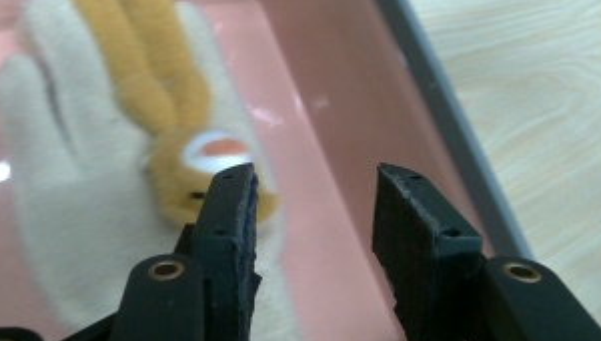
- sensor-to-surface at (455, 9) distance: 12.5 in
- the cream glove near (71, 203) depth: 5.5 in
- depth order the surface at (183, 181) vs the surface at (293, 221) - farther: the surface at (293, 221)
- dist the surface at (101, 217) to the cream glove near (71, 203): 0.4 in
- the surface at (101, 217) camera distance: 5.5 in
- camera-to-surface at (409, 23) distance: 6.5 in
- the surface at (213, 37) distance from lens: 8.1 in
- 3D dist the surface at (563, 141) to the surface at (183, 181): 11.2 in
